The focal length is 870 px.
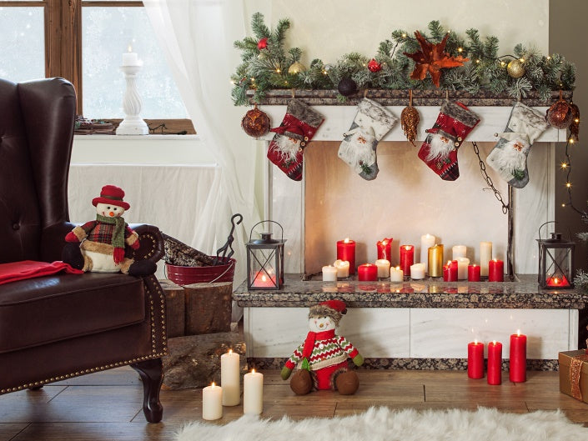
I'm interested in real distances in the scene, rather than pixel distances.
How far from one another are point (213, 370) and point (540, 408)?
49.1 inches

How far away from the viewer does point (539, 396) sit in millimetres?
3166

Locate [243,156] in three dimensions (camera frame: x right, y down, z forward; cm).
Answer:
(-24, -32, 430)

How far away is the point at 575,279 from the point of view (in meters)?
3.62

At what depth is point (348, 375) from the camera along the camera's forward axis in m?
3.20

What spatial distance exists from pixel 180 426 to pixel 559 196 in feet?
7.45

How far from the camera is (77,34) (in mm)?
4448

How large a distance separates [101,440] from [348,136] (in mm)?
1499

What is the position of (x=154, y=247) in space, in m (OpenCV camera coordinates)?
(-0.48, 0.09, 3.10)

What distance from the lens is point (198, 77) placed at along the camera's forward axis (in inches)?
165

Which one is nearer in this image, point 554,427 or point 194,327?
point 554,427

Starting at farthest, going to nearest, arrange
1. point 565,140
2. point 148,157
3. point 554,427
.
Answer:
1. point 148,157
2. point 565,140
3. point 554,427

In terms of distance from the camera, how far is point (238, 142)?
4273mm

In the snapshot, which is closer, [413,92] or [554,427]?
[554,427]

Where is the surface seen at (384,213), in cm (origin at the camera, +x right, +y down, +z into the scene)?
(42, -3, 400)

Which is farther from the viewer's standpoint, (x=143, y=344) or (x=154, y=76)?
(x=154, y=76)

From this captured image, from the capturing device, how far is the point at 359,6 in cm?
366

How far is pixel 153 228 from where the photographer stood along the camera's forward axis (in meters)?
3.12

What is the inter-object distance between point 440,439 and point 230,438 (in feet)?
2.14

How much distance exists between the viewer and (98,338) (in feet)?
9.55

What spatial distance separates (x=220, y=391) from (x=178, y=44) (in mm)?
1868

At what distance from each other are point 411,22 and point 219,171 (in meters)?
1.21

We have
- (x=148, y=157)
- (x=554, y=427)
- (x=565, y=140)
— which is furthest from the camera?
(x=148, y=157)
